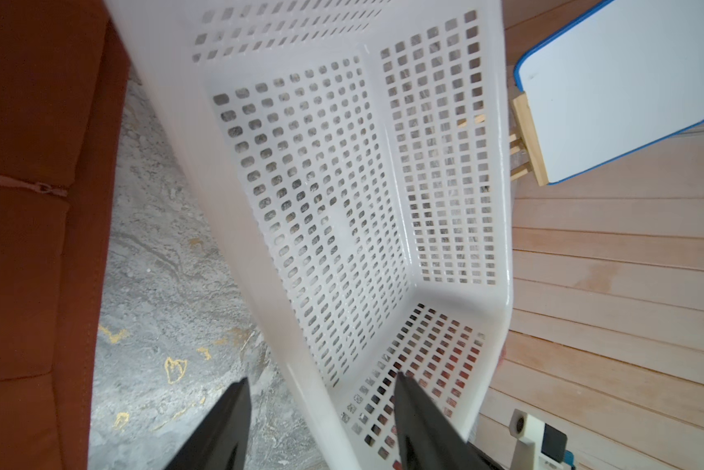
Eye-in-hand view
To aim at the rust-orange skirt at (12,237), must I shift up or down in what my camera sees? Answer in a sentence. Aiming the end effector at the rust-orange skirt at (12,237) requires, in the camera image, a move up.
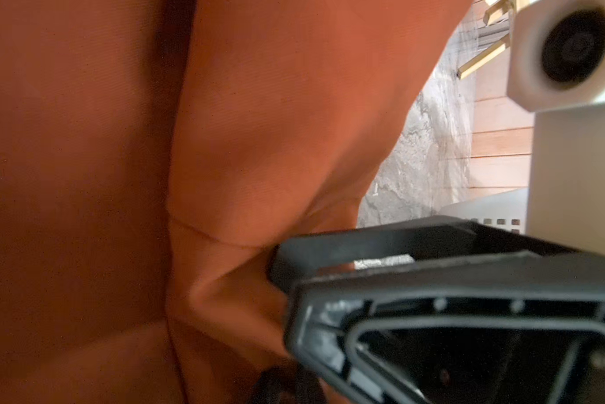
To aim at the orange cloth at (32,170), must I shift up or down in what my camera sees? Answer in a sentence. Aiming the end effector at the orange cloth at (32,170) requires, in the camera image, a move up.
